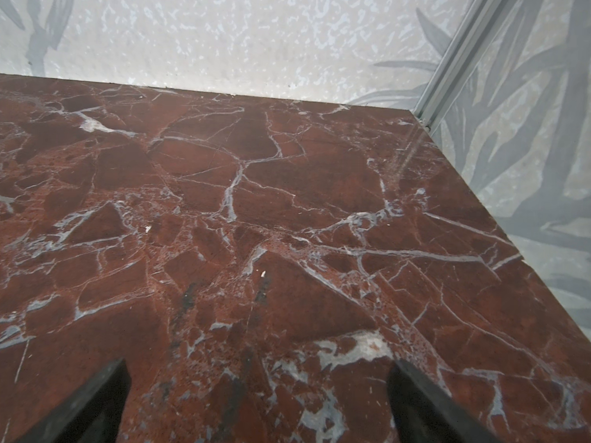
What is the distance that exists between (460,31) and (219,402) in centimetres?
50.6

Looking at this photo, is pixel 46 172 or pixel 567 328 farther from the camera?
pixel 567 328

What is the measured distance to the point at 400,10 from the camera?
0.382m

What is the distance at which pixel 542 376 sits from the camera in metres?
0.210

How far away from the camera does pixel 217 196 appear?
0.244 meters

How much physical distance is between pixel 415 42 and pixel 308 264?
1.223 ft

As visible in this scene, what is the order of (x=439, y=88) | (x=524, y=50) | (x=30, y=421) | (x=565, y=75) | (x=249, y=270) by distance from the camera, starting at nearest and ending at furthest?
(x=30, y=421) < (x=249, y=270) < (x=565, y=75) < (x=524, y=50) < (x=439, y=88)

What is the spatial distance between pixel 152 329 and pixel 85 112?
10.79 inches

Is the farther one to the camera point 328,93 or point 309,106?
point 328,93

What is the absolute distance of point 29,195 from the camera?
19.5 centimetres

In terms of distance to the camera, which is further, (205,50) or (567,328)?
(205,50)

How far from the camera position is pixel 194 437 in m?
0.133

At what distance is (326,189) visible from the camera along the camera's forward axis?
0.285 metres

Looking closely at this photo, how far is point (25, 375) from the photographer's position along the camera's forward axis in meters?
0.126

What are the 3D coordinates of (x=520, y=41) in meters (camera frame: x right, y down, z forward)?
(0.264, -0.202, 0.365)

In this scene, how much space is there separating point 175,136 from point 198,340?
0.220 m

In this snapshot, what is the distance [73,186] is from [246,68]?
288mm

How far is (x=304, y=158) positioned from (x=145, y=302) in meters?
0.218

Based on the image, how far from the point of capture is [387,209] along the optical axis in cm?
28.5

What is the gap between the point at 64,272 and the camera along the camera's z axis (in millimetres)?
165

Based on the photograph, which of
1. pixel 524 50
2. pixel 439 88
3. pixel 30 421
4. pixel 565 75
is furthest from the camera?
pixel 439 88

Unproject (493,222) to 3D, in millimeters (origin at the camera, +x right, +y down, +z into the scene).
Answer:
(199, 1, 307)

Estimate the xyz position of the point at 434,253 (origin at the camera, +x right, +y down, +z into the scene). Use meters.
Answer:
(0.122, 0.027, 0.261)
